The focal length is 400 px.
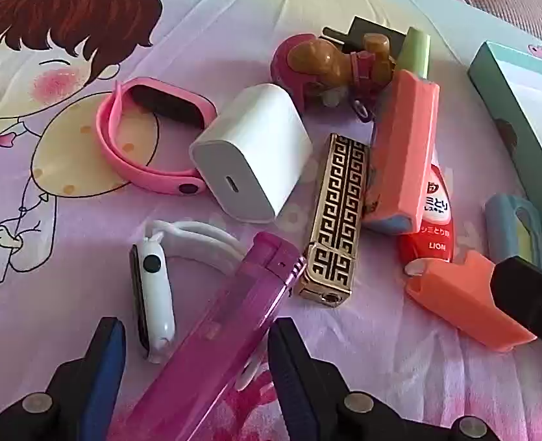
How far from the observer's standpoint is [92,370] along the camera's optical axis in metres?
0.082

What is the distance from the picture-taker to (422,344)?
158mm

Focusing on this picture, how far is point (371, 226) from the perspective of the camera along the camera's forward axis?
0.556 ft

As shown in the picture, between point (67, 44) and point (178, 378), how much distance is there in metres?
0.198

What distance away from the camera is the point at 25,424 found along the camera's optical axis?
0.060 metres

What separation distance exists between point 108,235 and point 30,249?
1.32 inches

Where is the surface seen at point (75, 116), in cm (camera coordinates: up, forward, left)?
(5.3, 17.7, 9.6)

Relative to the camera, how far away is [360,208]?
0.169 m

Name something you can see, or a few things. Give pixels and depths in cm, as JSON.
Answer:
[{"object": "translucent purple lighter", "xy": [217, 341], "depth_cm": 10.9}, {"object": "white smartwatch", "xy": [156, 290], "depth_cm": 11.5}]

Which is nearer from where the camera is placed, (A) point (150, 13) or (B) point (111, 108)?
(B) point (111, 108)

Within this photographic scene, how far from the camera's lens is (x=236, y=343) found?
0.361 feet

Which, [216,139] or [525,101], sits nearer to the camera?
[216,139]

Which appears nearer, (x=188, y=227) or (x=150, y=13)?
(x=188, y=227)

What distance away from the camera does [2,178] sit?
15.3 centimetres

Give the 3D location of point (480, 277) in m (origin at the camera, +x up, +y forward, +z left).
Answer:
(-0.024, 0.158, -0.094)

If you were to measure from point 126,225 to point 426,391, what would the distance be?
143 mm

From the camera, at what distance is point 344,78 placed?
7.37 inches

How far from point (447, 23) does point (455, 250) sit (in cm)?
22.5
